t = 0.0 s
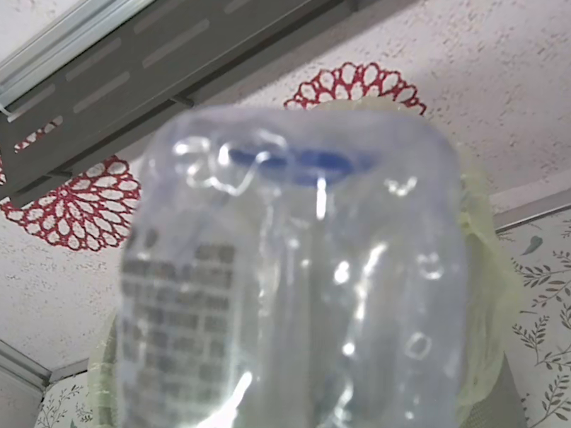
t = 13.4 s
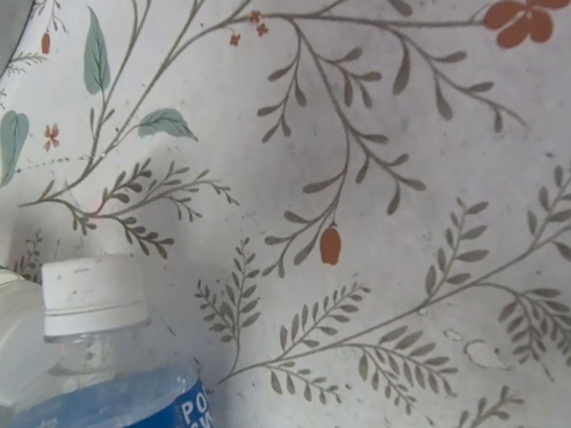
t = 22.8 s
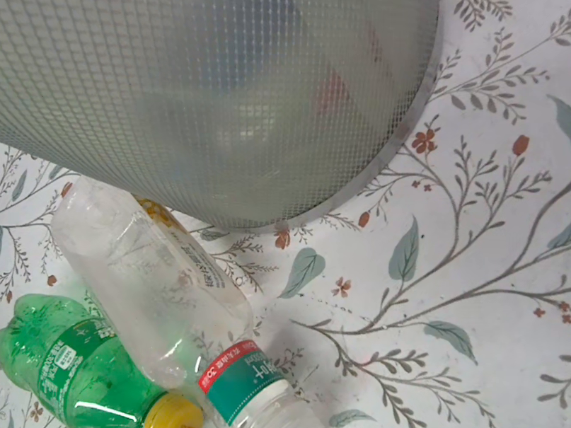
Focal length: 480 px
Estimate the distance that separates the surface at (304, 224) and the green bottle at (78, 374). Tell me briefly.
About 0.152 metres.
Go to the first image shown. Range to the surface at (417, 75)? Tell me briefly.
Maybe 0.501 metres.
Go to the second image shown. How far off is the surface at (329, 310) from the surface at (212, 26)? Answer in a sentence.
I'd say 0.102 metres.
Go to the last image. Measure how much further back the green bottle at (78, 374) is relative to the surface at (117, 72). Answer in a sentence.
The green bottle at (78, 374) sits 0.107 metres further back.
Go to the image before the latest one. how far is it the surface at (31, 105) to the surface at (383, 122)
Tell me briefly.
About 0.159 metres, straight-line.
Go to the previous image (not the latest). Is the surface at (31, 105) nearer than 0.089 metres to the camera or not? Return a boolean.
false
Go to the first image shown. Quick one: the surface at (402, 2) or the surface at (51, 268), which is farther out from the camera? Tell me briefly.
Looks like the surface at (51, 268).
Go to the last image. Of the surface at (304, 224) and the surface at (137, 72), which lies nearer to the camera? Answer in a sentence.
The closer one is the surface at (137, 72).
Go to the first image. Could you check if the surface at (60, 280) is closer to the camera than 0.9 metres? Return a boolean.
true
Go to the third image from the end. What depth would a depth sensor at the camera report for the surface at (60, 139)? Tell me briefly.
0.462 metres from the camera.
